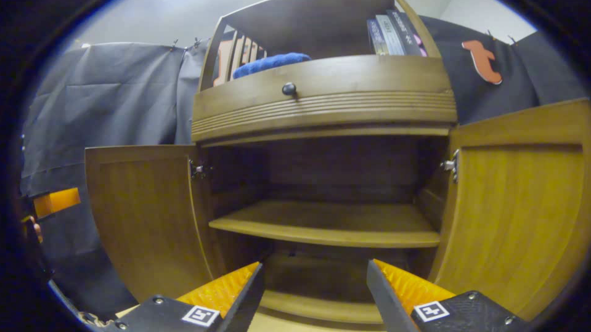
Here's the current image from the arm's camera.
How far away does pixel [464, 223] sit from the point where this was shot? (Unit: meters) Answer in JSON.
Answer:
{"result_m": 0.194}
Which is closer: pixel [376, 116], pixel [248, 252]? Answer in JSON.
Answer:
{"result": "pixel [376, 116]"}
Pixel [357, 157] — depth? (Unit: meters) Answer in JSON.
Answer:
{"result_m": 0.612}
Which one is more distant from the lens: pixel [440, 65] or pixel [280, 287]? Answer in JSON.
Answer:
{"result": "pixel [280, 287]"}
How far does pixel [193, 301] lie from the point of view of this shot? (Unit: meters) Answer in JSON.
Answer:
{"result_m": 0.076}
